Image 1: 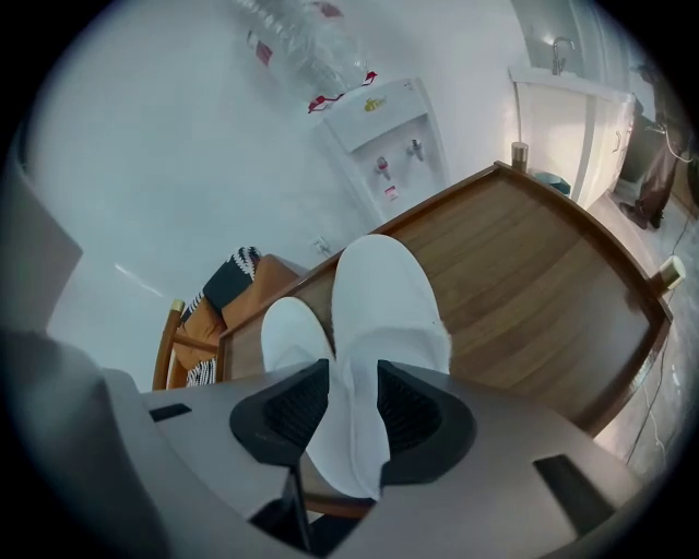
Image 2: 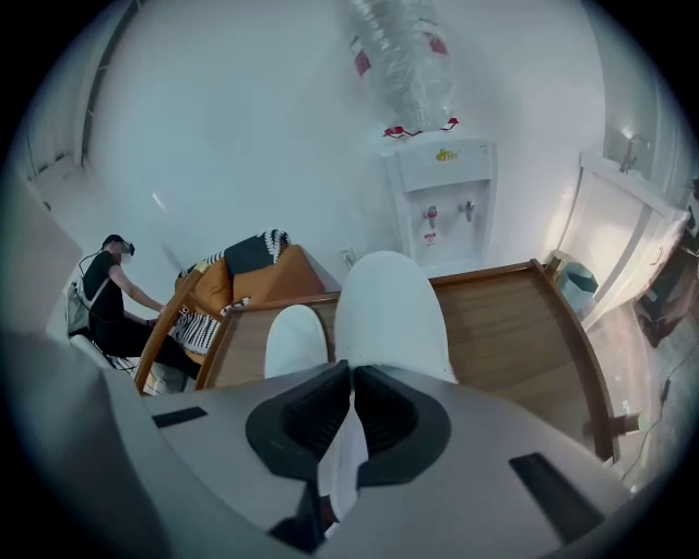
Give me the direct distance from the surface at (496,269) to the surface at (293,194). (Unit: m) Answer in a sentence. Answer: Measured point to point, the surface at (496,269) and the surface at (293,194) are 0.801 meters apart.
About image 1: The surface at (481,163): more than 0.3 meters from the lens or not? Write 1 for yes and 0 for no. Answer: 1
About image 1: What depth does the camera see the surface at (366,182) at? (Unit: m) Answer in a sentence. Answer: The distance from the camera to the surface at (366,182) is 0.413 meters.
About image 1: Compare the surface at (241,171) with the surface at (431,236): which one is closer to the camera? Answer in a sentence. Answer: In the comparison between the surface at (241,171) and the surface at (431,236), the closer to the camera is the surface at (431,236).
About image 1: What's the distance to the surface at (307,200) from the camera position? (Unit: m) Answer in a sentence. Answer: The surface at (307,200) has a depth from the camera of 0.674 meters.
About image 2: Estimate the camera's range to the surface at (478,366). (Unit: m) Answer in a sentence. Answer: From where the picture was taken, the surface at (478,366) is about 0.149 meters away.
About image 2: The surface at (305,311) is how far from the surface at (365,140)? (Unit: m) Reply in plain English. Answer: Straight-line distance, the surface at (365,140) to the surface at (305,311): 0.638 meters.
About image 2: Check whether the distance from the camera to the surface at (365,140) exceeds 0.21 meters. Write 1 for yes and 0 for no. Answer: 1
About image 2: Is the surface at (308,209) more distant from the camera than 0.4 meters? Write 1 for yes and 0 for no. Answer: 1
